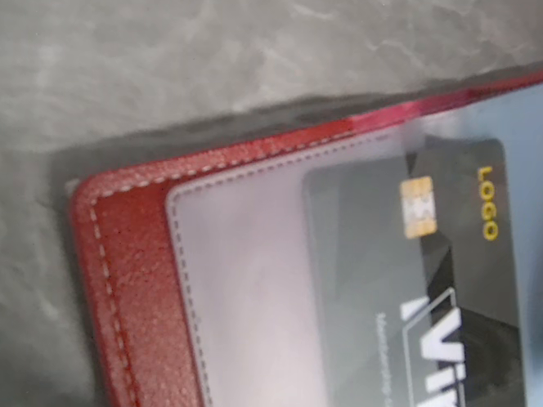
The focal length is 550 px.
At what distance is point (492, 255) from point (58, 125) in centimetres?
10.1

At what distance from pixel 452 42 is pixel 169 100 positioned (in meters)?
0.08

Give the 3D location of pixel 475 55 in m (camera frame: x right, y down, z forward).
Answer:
(0.049, -0.034, 0.144)

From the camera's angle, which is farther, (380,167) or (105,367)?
(380,167)

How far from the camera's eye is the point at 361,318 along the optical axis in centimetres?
11.4

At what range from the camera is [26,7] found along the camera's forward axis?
0.08 meters

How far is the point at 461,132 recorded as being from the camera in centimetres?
13.1

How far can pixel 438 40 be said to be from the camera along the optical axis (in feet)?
0.45

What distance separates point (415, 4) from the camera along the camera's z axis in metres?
0.13

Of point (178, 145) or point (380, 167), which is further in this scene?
point (380, 167)

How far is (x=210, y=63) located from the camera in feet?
0.33

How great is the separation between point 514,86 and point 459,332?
5.9 cm

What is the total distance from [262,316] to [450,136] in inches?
2.34

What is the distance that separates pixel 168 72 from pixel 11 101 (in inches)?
1.08

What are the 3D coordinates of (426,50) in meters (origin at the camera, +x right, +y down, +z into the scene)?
(0.034, -0.033, 0.134)

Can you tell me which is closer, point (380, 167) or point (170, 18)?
point (170, 18)

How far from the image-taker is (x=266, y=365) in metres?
0.10

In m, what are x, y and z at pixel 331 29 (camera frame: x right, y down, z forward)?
(0.011, -0.034, 0.118)

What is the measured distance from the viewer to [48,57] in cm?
8.4

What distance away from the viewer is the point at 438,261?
126 mm

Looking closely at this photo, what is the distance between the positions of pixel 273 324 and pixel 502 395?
6.7cm
